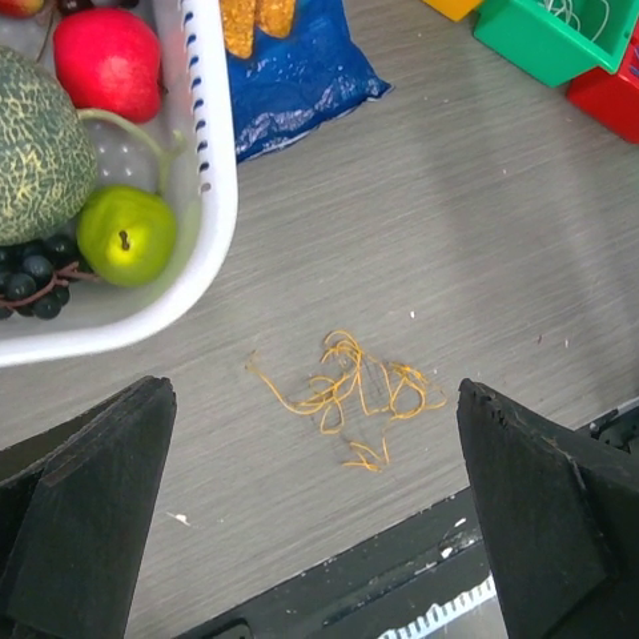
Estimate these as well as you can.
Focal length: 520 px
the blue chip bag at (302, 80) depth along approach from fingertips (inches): 13.4
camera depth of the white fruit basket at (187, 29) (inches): 11.4
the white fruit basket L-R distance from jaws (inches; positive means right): -2.9
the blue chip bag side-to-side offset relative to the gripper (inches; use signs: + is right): -0.5
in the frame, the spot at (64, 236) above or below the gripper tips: above
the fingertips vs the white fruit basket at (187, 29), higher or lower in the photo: lower
